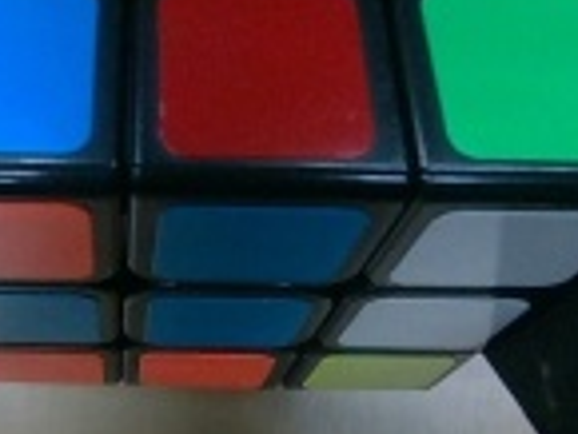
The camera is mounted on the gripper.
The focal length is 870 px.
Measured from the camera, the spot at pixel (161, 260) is 7 centimetres away.
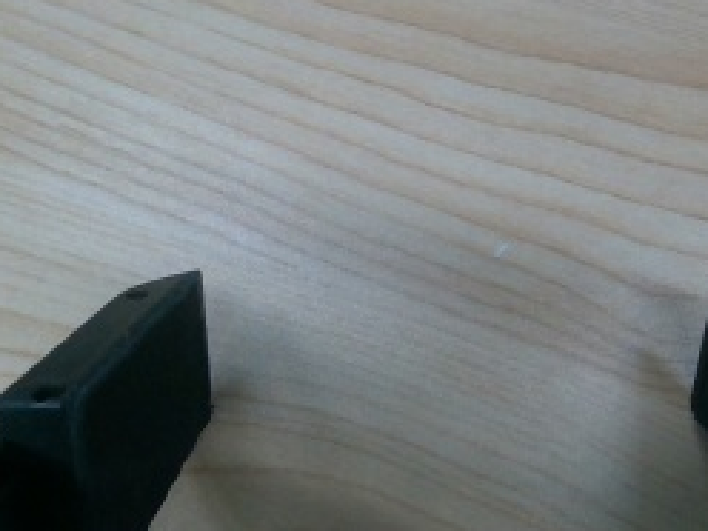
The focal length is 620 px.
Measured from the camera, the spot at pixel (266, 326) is 11 centimetres away.
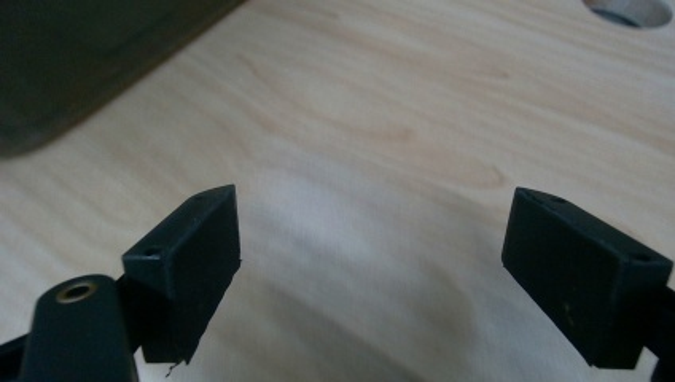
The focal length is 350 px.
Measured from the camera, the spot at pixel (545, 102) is 16 centimetres away.
